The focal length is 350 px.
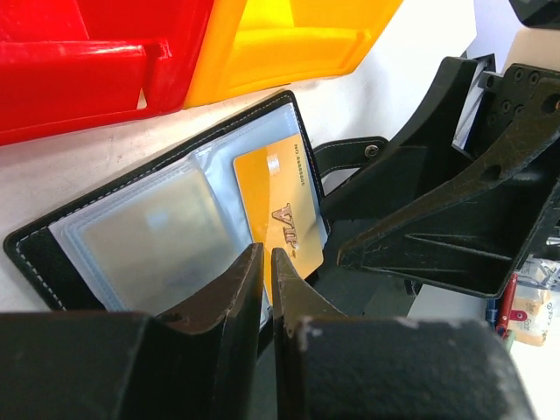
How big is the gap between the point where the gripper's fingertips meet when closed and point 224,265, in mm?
31

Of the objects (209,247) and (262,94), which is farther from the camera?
(262,94)

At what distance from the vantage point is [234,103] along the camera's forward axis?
0.18m

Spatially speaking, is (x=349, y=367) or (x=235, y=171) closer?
(x=349, y=367)

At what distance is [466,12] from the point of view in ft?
1.47

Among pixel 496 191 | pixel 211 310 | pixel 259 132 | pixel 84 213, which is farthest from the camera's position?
pixel 259 132

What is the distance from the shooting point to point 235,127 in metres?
0.17

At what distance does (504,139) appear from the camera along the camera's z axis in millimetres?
145

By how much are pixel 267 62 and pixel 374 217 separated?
127 millimetres

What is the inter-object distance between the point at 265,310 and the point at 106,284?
0.09m

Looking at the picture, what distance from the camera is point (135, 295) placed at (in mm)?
139

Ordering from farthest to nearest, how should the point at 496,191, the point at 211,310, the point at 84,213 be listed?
1. the point at 496,191
2. the point at 84,213
3. the point at 211,310

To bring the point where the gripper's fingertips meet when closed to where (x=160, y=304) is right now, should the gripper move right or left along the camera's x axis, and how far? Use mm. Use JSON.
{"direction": "left", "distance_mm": 45}

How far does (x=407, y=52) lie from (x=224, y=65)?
0.897 feet

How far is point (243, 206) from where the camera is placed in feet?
0.58

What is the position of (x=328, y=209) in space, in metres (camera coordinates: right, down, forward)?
(0.032, -0.003, 0.221)

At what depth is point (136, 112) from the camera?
0.11 metres

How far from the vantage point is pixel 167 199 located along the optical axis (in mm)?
147

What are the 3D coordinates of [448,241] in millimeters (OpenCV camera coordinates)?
(84, 14, 168)

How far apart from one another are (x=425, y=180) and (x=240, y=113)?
4.82 inches

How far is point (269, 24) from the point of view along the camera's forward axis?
0.620 feet

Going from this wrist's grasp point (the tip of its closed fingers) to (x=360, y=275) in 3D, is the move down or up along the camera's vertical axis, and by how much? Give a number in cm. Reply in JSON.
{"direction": "down", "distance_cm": 3.3}

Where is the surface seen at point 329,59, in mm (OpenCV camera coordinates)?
(26, -79, 175)

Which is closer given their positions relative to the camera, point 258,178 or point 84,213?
point 84,213

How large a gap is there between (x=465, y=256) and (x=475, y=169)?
47 mm

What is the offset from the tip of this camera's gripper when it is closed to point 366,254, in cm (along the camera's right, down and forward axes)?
(4.9, 0.3, 2.4)

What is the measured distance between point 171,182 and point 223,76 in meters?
0.05
